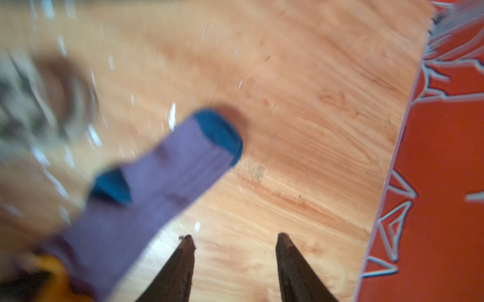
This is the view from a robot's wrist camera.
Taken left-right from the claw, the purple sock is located 152 mm to the left.
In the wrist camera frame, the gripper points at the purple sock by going down.
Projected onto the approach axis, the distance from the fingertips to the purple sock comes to 65 mm.
